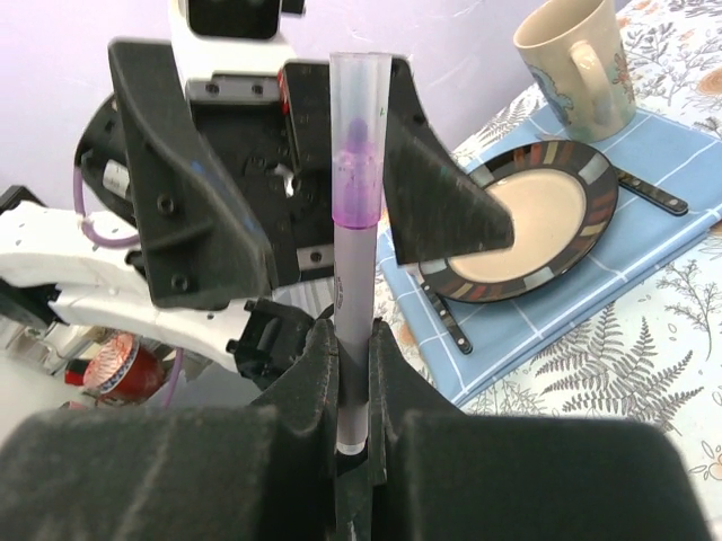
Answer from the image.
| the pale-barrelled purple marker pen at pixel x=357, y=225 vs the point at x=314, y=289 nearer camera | the pale-barrelled purple marker pen at pixel x=357, y=225 |
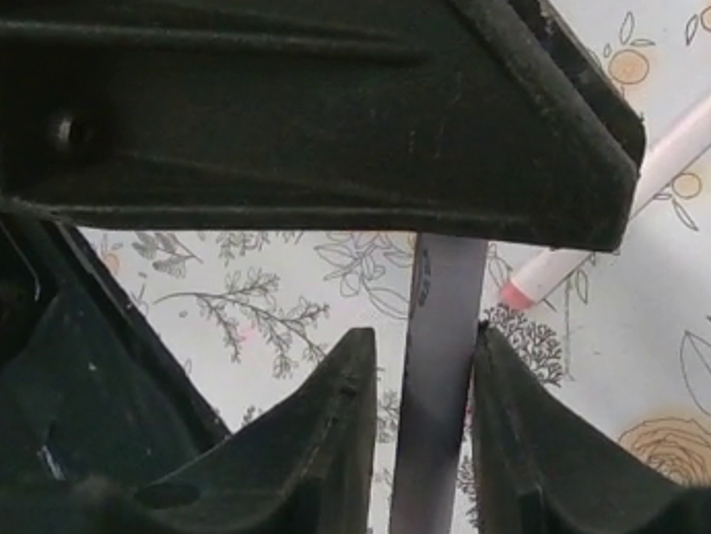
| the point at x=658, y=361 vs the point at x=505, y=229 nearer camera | the point at x=505, y=229 |
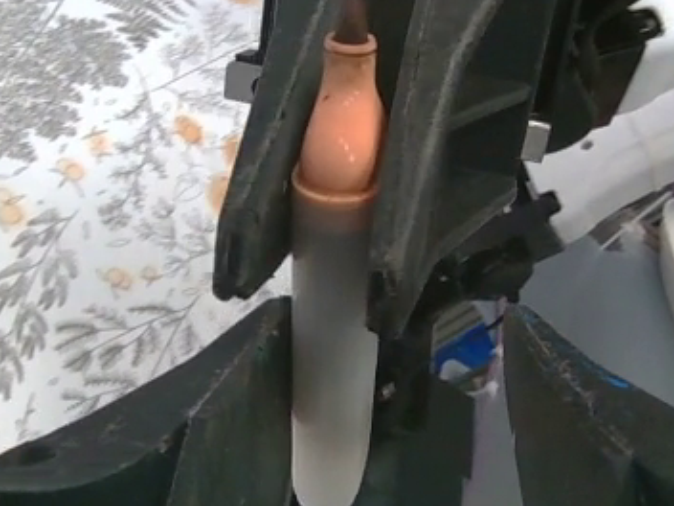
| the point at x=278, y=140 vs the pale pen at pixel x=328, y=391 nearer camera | the point at x=278, y=140 |
